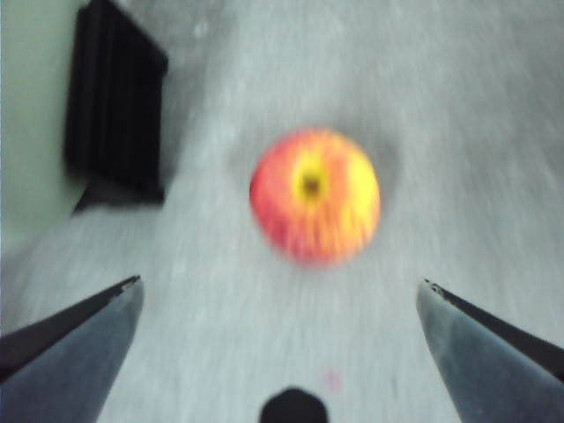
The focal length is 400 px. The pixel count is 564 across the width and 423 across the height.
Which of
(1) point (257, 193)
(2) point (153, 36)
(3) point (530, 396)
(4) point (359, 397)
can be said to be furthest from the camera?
(2) point (153, 36)

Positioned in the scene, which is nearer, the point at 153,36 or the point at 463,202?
the point at 463,202

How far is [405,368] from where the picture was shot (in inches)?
9.32

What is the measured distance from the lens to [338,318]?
251 mm

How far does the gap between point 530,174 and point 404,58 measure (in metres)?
0.11

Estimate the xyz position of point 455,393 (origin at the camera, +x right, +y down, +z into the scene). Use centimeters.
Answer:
(4.6, 5.1, 11.1)

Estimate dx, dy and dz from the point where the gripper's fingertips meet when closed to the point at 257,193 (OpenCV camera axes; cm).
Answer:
(-1.8, -3.9, 9.2)

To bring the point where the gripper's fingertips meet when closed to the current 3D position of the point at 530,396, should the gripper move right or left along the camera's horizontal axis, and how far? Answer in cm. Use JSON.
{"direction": "right", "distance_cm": 5.0}

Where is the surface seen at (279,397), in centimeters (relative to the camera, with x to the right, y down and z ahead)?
(-0.6, 11.8, 25.0)

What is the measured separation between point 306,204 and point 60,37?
0.16 meters

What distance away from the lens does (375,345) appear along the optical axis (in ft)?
0.80

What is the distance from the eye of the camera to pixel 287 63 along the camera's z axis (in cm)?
29.2

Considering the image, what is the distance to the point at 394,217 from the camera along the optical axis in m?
0.25

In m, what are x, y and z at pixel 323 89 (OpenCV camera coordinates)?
(0.025, -0.086, 0.281)

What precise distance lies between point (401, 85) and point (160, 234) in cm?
19.9

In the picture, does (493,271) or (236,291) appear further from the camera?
(236,291)

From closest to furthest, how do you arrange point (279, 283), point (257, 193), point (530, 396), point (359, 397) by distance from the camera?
point (530, 396) → point (257, 193) → point (359, 397) → point (279, 283)

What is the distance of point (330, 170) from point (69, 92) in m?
0.15

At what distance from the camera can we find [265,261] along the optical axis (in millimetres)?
269

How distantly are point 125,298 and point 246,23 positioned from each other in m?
0.26

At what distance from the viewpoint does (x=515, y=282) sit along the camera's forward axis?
0.23 m

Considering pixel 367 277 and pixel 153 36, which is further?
pixel 153 36

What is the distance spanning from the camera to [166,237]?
0.29 meters

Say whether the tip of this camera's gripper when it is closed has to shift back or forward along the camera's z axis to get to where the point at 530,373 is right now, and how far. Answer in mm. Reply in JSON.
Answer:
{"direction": "back", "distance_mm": 40}

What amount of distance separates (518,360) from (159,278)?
0.803 ft

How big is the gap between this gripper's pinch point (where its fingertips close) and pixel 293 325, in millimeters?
141

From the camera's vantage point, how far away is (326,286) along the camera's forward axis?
0.26 metres
